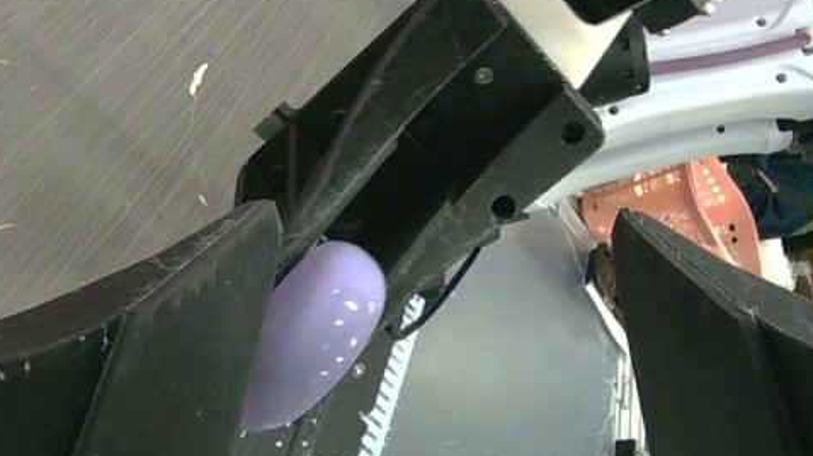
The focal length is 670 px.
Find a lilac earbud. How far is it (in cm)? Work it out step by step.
Pixel: (325, 308)
Edge pixels: (249, 427), (363, 250)
Size in pixels = √((363 − 249)² + (427 − 250)²) = 211 px
Physical size ≈ 4.7 cm
Distance = focal length × physical size ÷ size in pixels = 670 × 4.7 ÷ 211 = 14.9 cm
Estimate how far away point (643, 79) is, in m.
0.29
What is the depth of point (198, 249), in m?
0.11
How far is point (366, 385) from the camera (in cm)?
51.4
